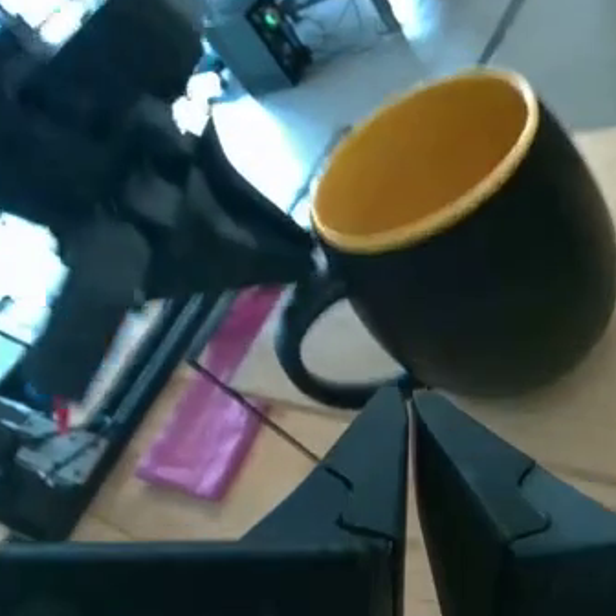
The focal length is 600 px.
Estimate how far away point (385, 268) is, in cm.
19.2
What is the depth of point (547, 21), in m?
2.491
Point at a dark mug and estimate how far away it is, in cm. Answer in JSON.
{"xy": [464, 224], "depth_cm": 17.6}
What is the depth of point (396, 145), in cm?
23.8
